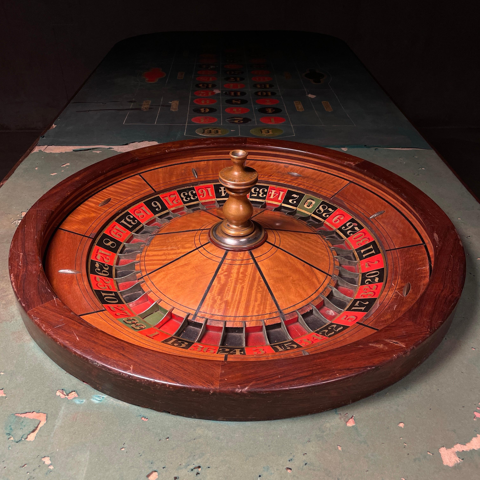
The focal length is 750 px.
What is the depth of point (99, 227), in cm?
147.2
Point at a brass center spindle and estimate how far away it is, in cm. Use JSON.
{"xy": [238, 208], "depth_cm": 138.5}
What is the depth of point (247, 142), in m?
1.70
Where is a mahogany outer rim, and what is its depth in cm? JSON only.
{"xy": [237, 373], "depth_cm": 109.5}
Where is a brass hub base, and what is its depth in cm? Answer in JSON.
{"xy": [237, 240], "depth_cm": 140.2}
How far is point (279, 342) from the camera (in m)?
1.25
